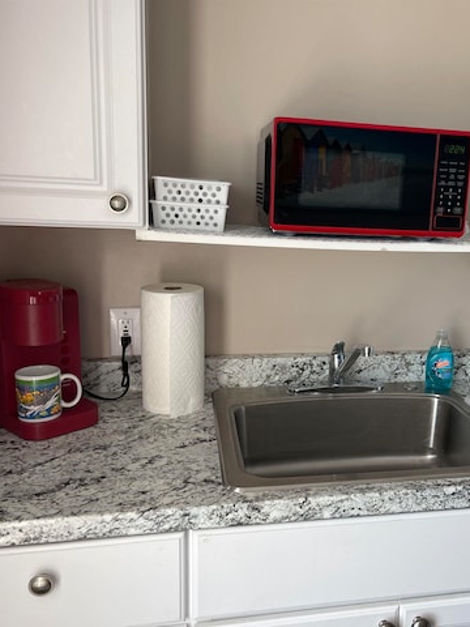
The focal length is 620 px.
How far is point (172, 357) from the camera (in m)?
1.416
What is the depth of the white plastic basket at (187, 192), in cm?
128.8
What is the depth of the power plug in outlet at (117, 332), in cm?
154.2
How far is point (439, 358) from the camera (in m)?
1.637
